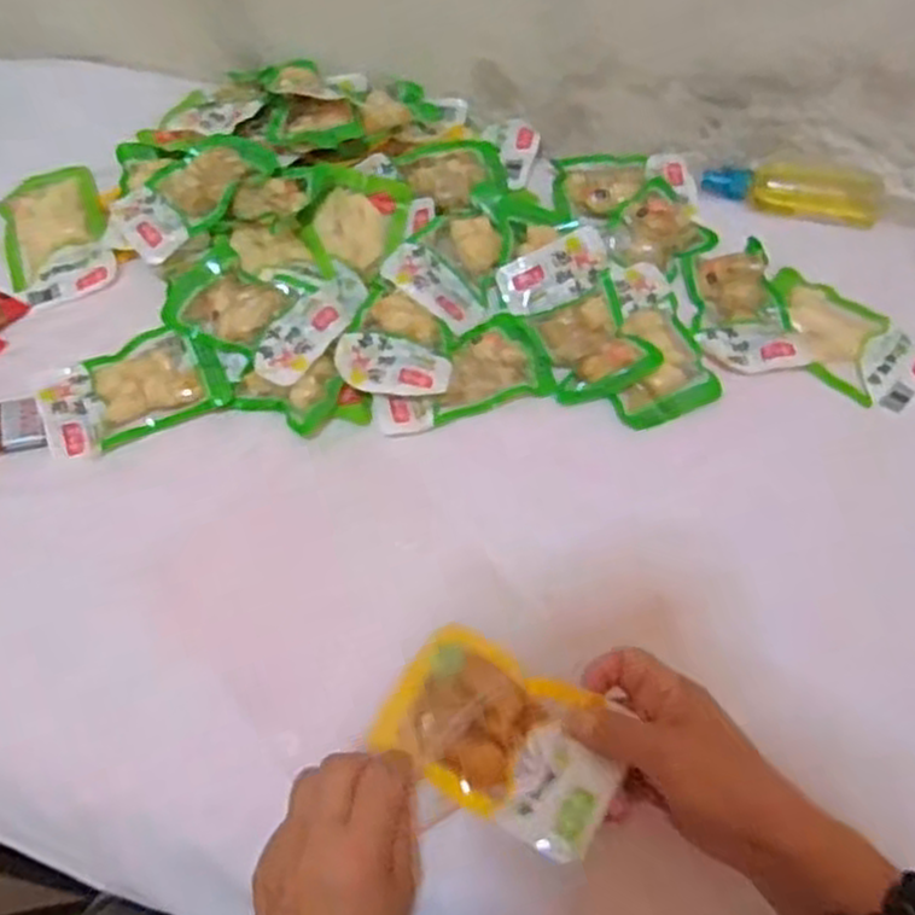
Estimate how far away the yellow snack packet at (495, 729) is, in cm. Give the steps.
Endpoints: (396, 681), (615, 796)
True span: about 12.9 cm
Apparent span = sqrt((615 - 396)^2 + (796 - 681)^2) = 247 px
Focal length: about 900 px
Distance = focal length * true span / apparent span = 900 * 12.9 / 247 = 47.0 cm
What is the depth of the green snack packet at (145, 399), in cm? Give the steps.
Endpoints: (43, 425), (217, 358)
True span: about 13.0 cm
Apparent span = sqrt((217 - 43)^2 + (425 - 358)^2) = 186 px
Distance = focal length * true span / apparent span = 900 * 13.0 / 186 = 62.9 cm
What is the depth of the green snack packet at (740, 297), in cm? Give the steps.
Endpoints: (720, 243), (778, 371)
True span: about 10.4 cm
Apparent span = sqrt((778 - 720)^2 + (371 - 243)^2) = 141 px
Distance = focal length * true span / apparent span = 900 * 10.4 / 141 = 66.4 cm
